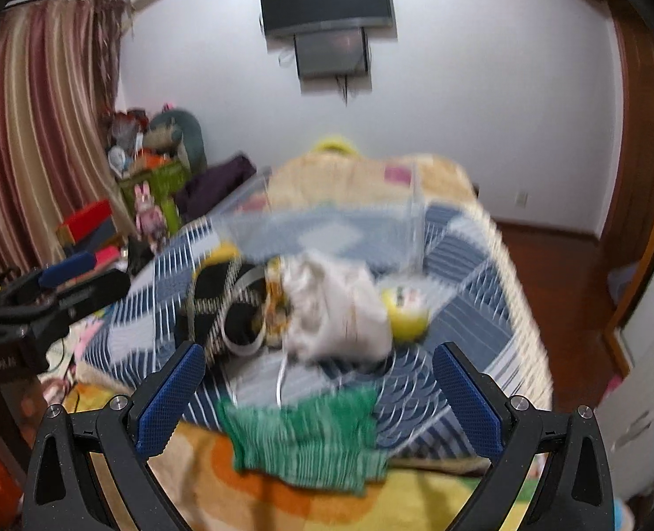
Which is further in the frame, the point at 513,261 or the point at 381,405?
the point at 513,261

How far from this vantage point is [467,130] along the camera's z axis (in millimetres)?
1275

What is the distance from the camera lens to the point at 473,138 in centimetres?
129.1

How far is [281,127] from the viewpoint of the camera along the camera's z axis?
1.500m

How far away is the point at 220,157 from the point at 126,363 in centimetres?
175.7

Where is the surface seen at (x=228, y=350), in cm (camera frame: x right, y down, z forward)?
(-7.8, 6.7, 20.1)

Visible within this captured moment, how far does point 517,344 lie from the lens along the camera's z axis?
0.180 m

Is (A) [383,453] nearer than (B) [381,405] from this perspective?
Yes

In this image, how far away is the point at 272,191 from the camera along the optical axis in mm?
815

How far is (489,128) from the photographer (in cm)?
122.7

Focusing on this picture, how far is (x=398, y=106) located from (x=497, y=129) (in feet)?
1.988

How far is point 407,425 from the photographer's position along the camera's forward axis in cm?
15.5

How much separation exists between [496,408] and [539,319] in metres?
1.316

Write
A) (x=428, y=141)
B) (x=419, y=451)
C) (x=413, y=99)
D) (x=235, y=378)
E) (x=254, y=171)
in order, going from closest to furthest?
1. (x=419, y=451)
2. (x=235, y=378)
3. (x=254, y=171)
4. (x=413, y=99)
5. (x=428, y=141)

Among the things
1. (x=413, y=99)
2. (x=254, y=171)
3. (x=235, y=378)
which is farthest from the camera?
(x=413, y=99)

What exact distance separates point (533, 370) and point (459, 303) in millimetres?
93

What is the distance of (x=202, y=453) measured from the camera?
15.9cm

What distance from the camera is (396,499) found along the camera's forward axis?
12.3cm

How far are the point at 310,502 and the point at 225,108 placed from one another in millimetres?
1884

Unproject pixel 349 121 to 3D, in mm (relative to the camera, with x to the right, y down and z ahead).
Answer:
(136, -825, 1407)

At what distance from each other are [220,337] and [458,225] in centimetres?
28.9

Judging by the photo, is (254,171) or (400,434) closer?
(400,434)

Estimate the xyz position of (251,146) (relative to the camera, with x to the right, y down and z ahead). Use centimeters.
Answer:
(-48.1, -77.1, 160.0)
